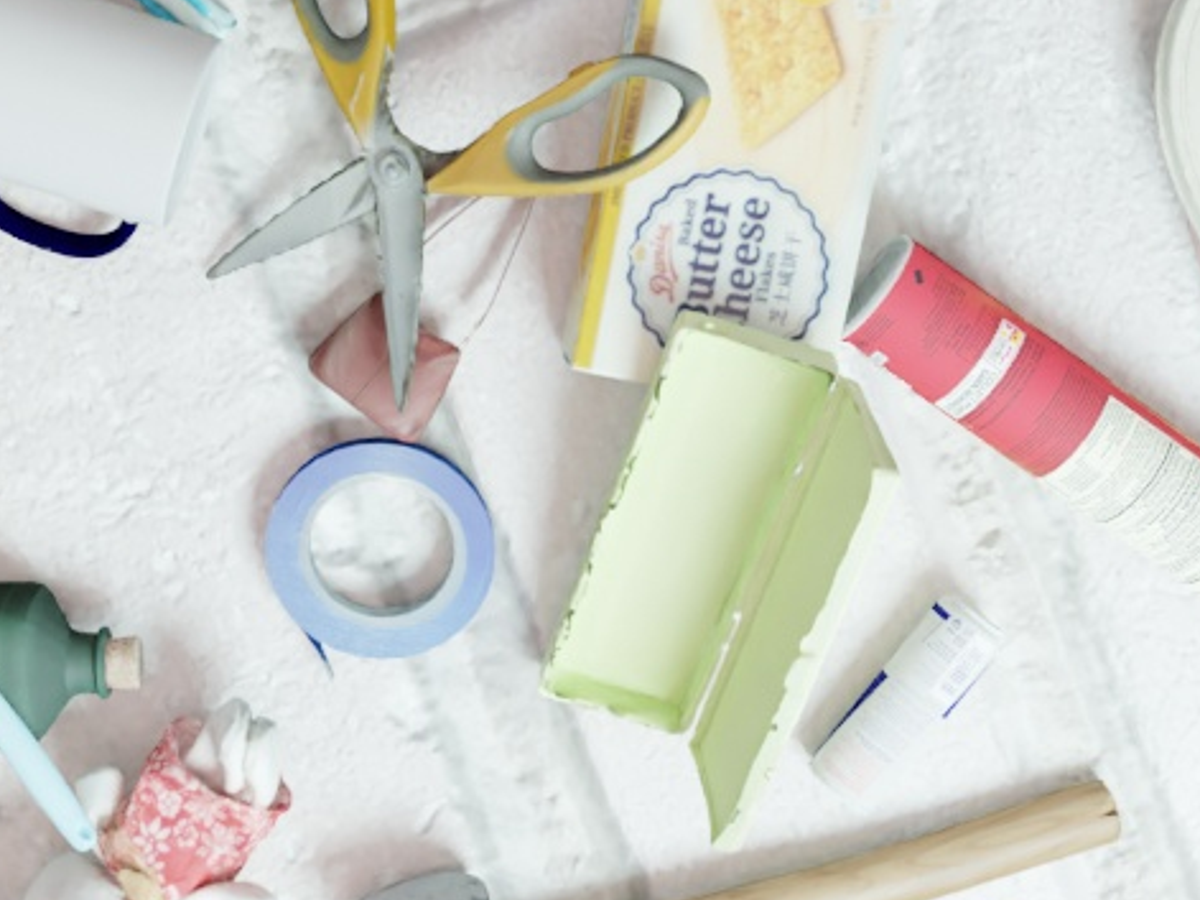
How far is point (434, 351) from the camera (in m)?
0.935
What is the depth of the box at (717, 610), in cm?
91.1
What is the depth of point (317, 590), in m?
0.956
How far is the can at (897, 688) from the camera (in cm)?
96.2
